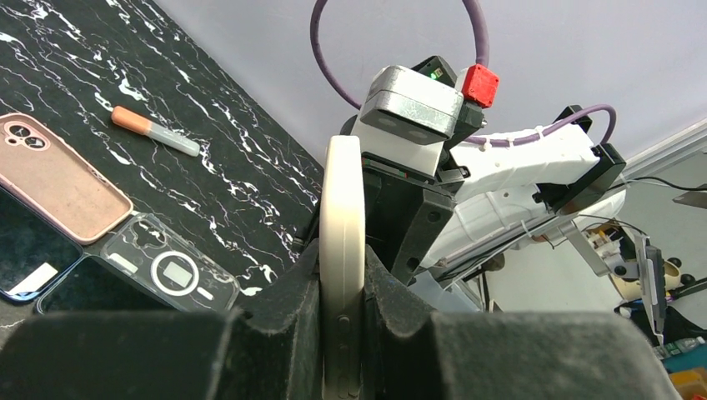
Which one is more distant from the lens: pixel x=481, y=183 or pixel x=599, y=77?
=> pixel x=599, y=77
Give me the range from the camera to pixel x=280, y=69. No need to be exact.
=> around 29 inches
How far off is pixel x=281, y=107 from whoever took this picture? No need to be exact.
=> around 30 inches
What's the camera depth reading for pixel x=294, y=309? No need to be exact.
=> around 3 inches
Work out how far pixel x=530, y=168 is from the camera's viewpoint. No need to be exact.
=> around 15 inches
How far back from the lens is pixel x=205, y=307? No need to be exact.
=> around 17 inches
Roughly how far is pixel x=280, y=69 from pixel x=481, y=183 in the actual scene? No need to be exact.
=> around 21 inches
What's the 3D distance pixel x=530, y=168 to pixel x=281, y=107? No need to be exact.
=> around 21 inches
